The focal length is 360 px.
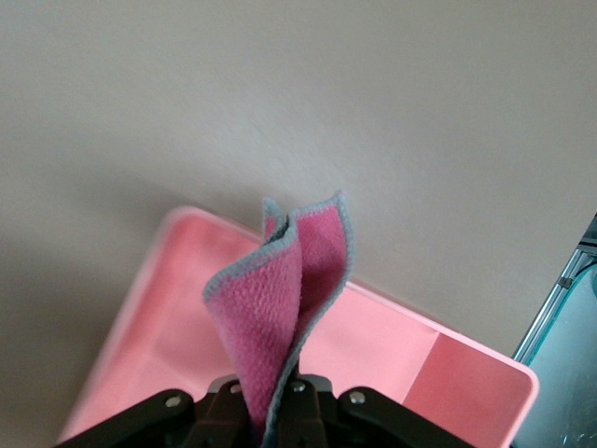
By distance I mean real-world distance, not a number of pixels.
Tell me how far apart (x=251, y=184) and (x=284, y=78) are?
3.41 inches

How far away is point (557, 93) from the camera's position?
0.305 metres

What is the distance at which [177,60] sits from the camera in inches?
10.73

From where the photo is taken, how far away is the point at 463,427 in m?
0.254

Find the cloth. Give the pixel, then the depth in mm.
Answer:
(280, 299), 135 mm

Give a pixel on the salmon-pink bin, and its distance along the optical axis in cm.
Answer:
(466,383), 26.6 cm

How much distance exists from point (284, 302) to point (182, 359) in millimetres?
188

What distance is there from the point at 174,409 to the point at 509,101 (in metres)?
0.331

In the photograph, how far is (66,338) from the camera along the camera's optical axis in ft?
0.933

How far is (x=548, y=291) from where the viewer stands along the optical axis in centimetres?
32.4

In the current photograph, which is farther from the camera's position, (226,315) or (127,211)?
(127,211)

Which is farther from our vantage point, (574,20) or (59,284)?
(574,20)

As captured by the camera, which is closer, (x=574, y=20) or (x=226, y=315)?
(x=226, y=315)

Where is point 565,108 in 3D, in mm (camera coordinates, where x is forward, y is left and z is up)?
(308, -228, 101)

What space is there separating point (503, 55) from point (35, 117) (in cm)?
37.2

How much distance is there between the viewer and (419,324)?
31.1 cm

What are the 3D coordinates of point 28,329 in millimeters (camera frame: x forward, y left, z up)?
(281, 214, -81)

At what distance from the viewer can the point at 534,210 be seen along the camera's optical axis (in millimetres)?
315

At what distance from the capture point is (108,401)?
0.271 m
